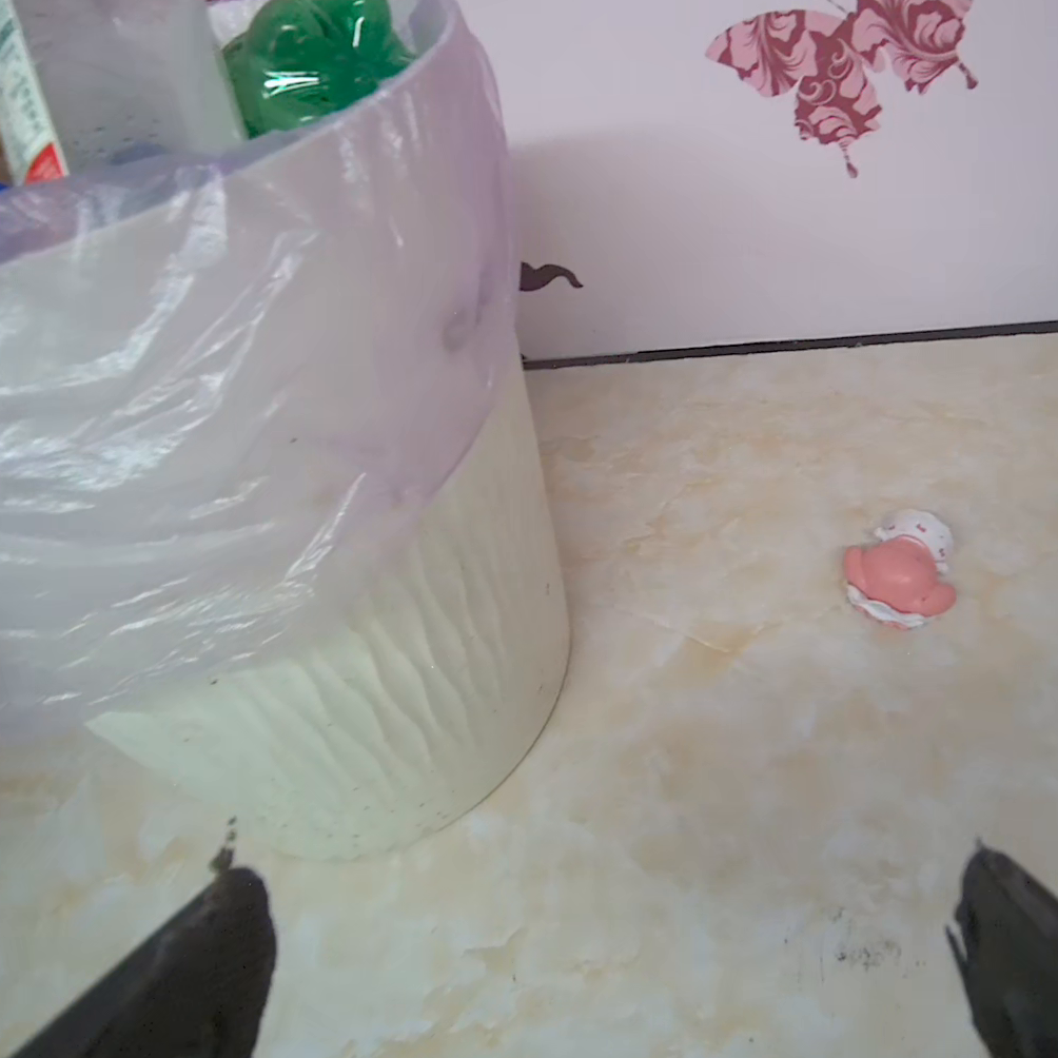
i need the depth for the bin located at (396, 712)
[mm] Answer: 284 mm or so.
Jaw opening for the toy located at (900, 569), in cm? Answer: Somewhere near 5.7 cm.
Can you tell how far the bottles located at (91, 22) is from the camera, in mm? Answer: That's 213 mm.
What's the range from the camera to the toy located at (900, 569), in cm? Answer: 39.1 cm from the camera.
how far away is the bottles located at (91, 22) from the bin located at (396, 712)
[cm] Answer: About 23.5 cm apart.
